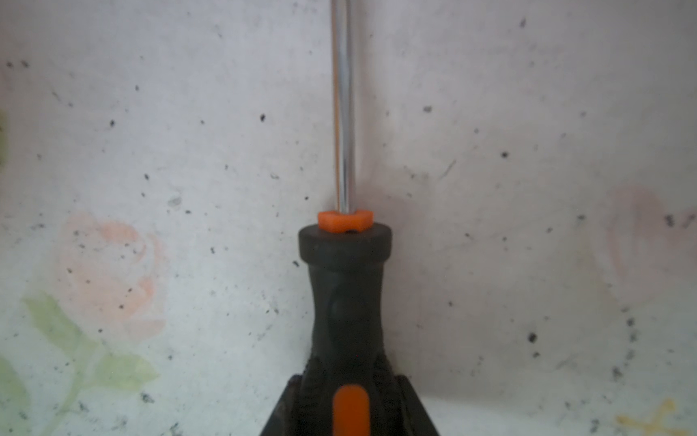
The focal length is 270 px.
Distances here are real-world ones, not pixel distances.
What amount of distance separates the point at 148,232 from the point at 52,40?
56 millimetres

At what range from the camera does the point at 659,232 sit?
80 mm

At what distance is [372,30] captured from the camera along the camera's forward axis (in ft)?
0.244

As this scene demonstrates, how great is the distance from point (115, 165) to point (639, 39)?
0.150 metres

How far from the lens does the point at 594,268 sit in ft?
0.276

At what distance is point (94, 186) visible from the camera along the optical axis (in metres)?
0.088

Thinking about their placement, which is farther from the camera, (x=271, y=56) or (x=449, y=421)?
(x=449, y=421)

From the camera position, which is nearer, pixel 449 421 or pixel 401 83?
pixel 401 83

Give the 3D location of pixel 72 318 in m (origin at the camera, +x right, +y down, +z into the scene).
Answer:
(-0.102, 0.035, 0.099)

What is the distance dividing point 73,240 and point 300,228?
0.079m

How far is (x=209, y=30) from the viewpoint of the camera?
0.077 m

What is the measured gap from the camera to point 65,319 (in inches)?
3.92

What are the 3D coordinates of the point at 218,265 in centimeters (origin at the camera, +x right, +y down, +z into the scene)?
(-4.3, 1.5, 9.1)

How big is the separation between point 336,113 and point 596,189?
78mm

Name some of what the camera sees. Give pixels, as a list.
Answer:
- screwdriver [345,298]

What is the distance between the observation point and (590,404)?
0.308 ft

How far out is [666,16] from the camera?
7.0 centimetres
